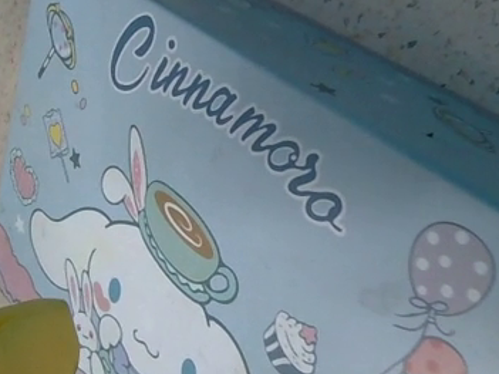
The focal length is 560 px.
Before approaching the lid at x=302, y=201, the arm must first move 0.7 centimeters left and 0.6 centimeters up.
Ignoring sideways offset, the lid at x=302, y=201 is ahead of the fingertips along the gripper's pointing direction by 2.8 centimeters.
